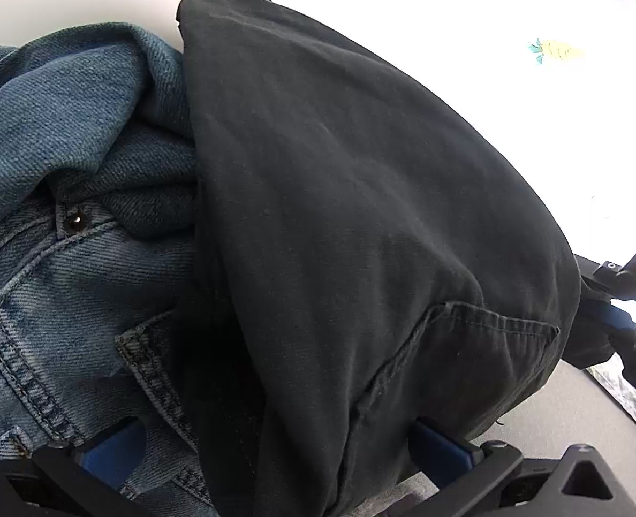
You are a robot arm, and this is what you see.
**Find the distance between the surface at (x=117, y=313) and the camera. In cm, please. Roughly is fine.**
13 centimetres

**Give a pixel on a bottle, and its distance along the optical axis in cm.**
Can't see any bottle

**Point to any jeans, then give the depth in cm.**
(x=27, y=279), 12 centimetres

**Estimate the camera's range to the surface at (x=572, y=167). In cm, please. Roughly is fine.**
38 centimetres

